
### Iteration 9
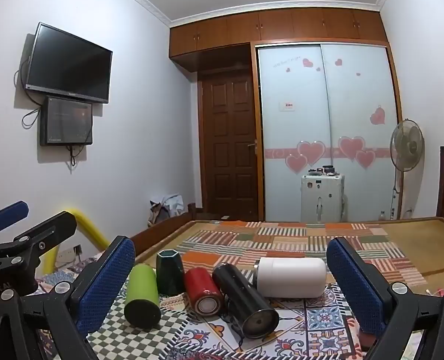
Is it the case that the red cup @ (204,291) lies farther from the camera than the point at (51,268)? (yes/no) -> No.
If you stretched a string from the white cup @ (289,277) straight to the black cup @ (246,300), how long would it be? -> 10.3 cm.
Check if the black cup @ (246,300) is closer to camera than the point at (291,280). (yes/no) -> Yes.
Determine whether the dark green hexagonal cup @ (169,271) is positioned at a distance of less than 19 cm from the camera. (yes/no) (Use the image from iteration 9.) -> No.

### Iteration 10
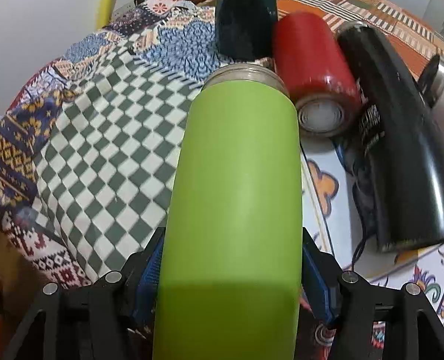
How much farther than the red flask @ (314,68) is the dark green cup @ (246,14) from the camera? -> 4.6 cm.
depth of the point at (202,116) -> 10.5 cm.
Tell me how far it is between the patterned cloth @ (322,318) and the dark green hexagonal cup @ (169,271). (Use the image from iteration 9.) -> 31.4 cm.
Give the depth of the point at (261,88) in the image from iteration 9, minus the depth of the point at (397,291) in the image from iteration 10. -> 212.6 cm.
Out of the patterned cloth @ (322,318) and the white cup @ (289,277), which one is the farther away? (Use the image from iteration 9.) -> The white cup.
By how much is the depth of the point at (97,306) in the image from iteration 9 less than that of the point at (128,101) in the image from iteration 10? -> 13.3 cm.
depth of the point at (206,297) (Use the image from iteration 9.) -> 35.8 cm.
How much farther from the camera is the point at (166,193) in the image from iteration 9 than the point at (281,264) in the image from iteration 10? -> 239.6 cm.
